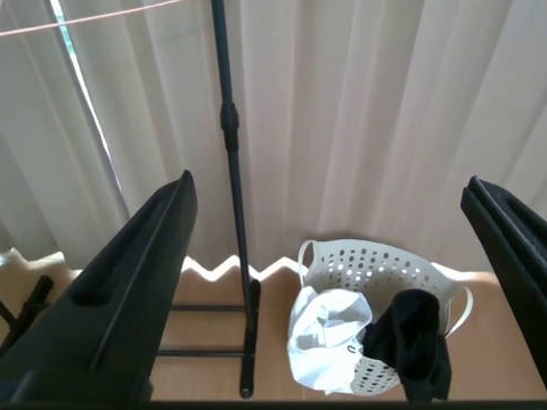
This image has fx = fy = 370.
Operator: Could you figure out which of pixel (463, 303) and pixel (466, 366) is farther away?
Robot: Pixel (466, 366)
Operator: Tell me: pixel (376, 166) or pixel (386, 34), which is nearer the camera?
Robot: Pixel (386, 34)
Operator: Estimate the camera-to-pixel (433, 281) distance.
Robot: 42.7 inches
